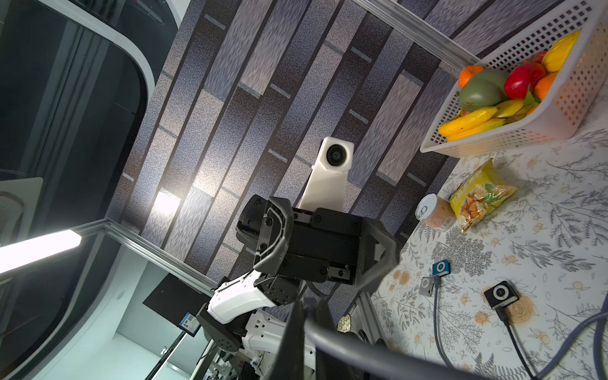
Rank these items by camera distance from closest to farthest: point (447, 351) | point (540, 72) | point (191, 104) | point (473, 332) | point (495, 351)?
point (495, 351) → point (473, 332) → point (447, 351) → point (540, 72) → point (191, 104)

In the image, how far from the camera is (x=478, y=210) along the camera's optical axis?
1.464ft

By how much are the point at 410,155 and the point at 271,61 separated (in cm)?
52.8

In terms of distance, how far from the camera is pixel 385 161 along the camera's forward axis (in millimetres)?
708

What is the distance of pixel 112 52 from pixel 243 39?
2.05m

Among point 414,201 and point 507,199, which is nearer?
point 507,199

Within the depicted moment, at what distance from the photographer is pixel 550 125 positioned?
36.3cm

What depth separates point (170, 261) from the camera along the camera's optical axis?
76.2 centimetres

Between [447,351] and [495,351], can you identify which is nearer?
[495,351]

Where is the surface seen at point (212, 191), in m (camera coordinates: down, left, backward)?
(0.001, 0.325, -0.732)

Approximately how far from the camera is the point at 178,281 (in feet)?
2.75

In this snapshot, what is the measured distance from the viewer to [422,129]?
692mm

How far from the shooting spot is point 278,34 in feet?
2.18

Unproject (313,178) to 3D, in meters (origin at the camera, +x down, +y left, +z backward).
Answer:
(-0.013, -0.007, -0.226)

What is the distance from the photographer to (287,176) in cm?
71.9

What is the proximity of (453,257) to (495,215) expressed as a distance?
11.8 cm

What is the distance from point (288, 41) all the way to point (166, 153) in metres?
0.53

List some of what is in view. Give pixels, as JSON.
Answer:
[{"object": "grey cable", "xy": [362, 348]}]
